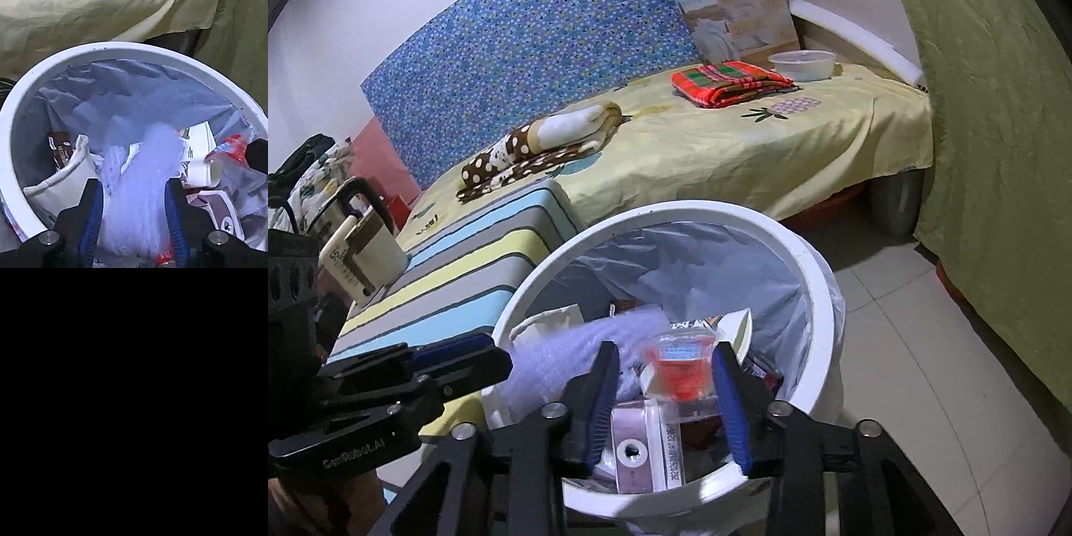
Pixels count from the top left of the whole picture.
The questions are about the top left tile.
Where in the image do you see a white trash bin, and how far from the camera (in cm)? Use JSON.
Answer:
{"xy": [122, 55], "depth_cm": 27.6}

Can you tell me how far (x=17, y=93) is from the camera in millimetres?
194

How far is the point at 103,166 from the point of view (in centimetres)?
20.5

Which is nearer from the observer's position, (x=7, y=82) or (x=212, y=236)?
(x=212, y=236)

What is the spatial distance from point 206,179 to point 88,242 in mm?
138

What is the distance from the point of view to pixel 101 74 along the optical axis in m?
0.280

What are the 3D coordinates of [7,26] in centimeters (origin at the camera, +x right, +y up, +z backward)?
(-24.0, 19.8, -43.9)

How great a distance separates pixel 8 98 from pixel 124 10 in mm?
510

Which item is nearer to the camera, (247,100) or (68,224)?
(68,224)

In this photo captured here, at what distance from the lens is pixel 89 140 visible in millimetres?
320

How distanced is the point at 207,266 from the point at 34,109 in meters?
0.192

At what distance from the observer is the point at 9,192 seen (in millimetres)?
145

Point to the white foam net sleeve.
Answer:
(139, 194)

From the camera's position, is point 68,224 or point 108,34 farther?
point 108,34

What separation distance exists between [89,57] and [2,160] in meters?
0.143

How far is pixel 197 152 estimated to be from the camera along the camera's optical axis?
0.779 feet

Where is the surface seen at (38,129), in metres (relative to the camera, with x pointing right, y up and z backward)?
(-0.088, 0.003, -0.239)

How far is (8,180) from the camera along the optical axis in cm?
14.9

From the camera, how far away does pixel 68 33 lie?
1.782ft
